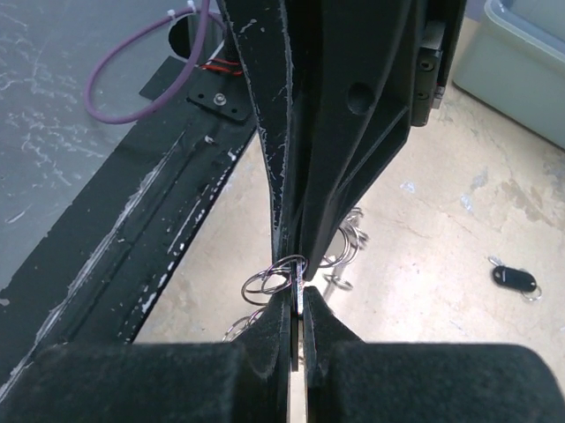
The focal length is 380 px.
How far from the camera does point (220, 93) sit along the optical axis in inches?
16.93

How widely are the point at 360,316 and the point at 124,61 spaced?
14.81 inches

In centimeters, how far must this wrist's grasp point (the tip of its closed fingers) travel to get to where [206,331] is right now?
21.4

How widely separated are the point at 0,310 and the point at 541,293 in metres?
0.51

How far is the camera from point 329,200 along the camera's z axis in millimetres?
134

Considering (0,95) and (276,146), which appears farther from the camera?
(0,95)

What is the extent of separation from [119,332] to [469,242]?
35.3cm

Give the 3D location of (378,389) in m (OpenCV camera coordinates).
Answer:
(0.008, 0.015, 0.032)

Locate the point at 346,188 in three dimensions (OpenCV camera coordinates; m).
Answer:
(0.027, -0.010, 0.160)

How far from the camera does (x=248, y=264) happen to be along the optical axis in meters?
0.36

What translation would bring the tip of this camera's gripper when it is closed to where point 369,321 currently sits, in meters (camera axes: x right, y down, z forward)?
(0.076, 0.075, 0.207)

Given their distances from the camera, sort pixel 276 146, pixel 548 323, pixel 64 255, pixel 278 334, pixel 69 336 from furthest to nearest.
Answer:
pixel 548 323 → pixel 64 255 → pixel 69 336 → pixel 276 146 → pixel 278 334

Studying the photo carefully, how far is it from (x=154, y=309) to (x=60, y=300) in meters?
0.07

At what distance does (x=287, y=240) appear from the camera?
145mm

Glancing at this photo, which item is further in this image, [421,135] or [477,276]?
[421,135]

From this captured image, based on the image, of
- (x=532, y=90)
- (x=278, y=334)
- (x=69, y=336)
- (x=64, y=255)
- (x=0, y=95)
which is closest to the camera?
(x=278, y=334)

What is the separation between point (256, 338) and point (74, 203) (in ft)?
1.08

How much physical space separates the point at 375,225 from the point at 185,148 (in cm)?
21.3

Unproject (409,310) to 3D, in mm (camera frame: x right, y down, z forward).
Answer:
(123, 96, 363)

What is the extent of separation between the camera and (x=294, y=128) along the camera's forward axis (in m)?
0.12

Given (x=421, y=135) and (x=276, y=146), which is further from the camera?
(x=421, y=135)

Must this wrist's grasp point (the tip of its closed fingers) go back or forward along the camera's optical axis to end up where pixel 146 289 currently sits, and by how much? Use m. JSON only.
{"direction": "forward", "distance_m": 0.194}

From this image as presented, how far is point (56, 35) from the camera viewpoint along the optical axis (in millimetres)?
442

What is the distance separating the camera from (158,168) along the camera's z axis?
0.39m

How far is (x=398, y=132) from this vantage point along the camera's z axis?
16.1 centimetres

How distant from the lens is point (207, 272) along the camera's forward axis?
35.7 centimetres

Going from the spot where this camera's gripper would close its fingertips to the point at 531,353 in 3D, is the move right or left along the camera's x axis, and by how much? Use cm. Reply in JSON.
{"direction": "right", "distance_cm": 1.7}
